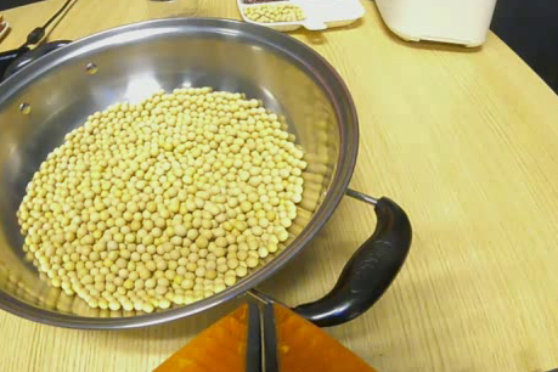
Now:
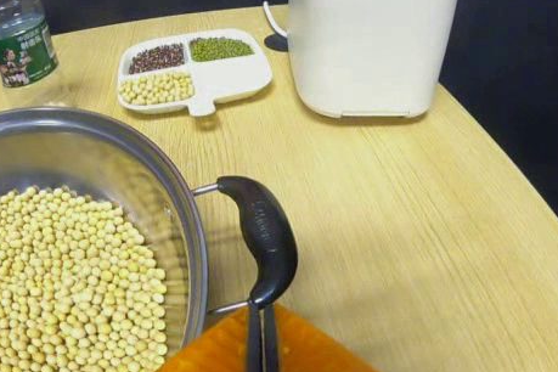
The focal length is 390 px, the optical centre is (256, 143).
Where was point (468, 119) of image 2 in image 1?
[515, 57]
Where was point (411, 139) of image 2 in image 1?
[473, 62]
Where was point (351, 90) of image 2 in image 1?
[426, 23]
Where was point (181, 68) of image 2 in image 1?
[290, 2]
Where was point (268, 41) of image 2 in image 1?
out of view
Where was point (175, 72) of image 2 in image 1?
[286, 4]
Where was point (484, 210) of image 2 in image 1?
[524, 111]
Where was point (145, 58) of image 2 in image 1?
out of view
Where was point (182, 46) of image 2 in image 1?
out of view
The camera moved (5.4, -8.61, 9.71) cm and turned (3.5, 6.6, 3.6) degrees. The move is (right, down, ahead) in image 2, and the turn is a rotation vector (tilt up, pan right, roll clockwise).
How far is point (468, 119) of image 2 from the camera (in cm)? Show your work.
In image 1: (515, 57)
Lens distortion: too large to triangulate
Depth ≈ 33.1 cm
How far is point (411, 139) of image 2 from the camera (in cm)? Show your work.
In image 1: (473, 62)
Lens distortion: too large to triangulate
Depth ≈ 31.1 cm
